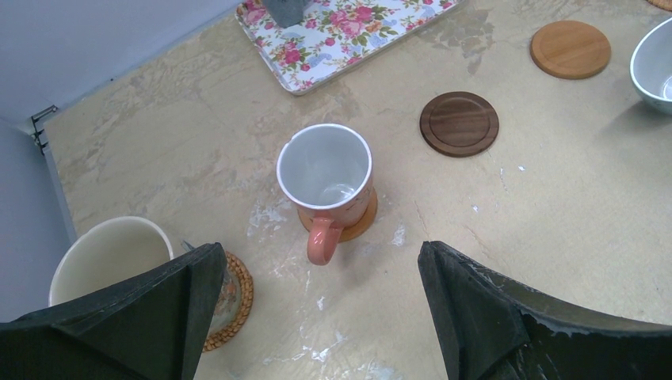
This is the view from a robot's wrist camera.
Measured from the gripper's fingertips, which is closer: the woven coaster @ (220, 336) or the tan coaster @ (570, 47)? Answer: the woven coaster
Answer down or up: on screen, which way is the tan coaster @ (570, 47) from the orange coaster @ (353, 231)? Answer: up
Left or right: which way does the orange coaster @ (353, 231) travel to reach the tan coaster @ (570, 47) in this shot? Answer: right
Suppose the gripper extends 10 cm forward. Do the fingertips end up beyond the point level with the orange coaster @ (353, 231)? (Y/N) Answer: N
